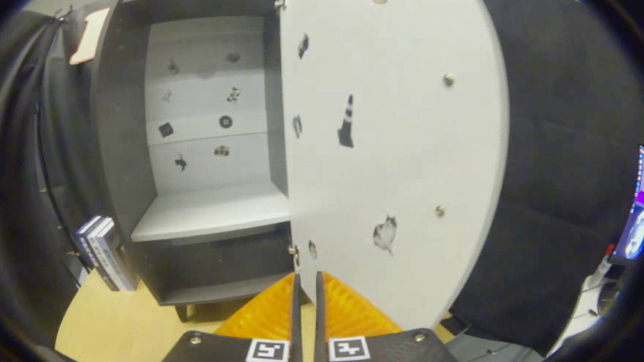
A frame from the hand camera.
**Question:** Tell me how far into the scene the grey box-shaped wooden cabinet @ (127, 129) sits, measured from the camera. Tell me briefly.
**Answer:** Estimated at 38.4 cm.

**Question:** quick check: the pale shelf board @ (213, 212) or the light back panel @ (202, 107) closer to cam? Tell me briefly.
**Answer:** Going with the pale shelf board.

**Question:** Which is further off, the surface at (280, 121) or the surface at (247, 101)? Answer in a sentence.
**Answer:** The more distant is the surface at (247, 101).

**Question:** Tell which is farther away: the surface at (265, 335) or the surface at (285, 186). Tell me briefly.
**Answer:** The surface at (285, 186), by depth.

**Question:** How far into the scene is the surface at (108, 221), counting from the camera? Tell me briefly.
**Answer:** 52.5 cm or so.

